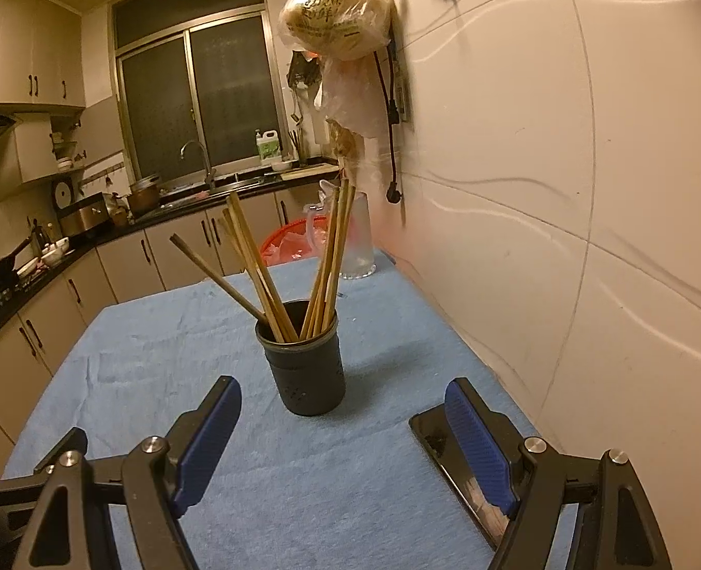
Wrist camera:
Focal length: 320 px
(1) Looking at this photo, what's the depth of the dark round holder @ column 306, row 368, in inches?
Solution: 11.3 in
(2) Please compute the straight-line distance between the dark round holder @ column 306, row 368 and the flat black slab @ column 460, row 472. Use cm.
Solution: 16.9 cm
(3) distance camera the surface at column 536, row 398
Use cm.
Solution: 39.8 cm
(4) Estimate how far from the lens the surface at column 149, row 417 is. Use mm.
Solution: 317 mm
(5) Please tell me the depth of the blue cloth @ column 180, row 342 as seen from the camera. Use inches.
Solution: 18.2 in
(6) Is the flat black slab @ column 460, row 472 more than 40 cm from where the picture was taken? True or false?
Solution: false
